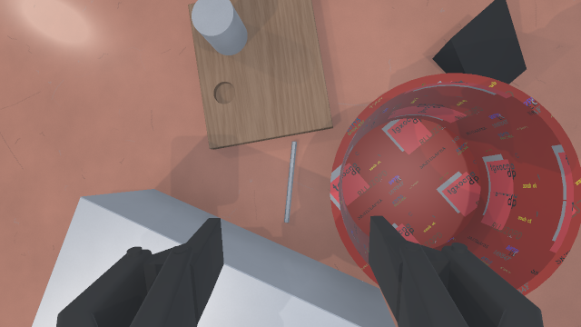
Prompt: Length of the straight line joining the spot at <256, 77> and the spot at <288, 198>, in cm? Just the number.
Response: 10.3

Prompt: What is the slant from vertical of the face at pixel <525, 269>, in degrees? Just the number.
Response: 4

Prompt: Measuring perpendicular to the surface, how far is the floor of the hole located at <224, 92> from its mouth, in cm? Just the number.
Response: 0.5

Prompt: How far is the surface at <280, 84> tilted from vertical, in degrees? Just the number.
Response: 90

